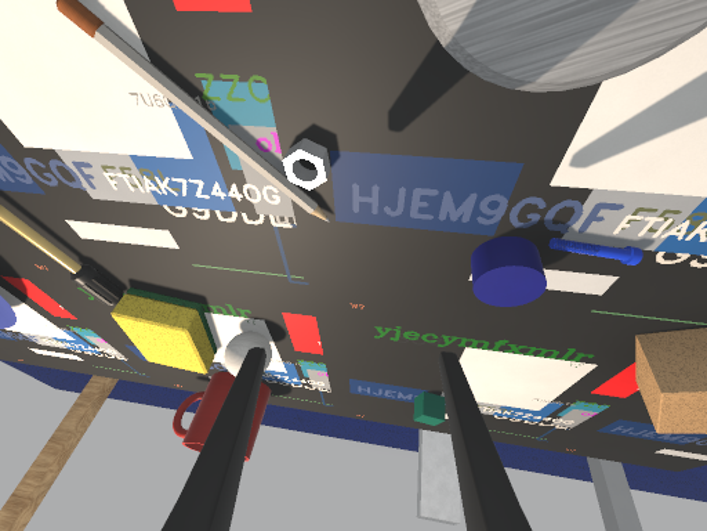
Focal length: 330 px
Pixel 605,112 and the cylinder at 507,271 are 7.7 cm apart.
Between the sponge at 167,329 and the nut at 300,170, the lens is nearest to the nut.
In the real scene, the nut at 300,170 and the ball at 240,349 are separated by 18.8 cm, point to point.
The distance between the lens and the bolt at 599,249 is 16.7 cm.
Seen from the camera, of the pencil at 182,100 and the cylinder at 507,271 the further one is the cylinder.
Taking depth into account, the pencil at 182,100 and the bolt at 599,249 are 21.0 cm apart.
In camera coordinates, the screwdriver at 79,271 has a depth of 26.1 cm.
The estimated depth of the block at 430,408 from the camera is 35.2 cm.
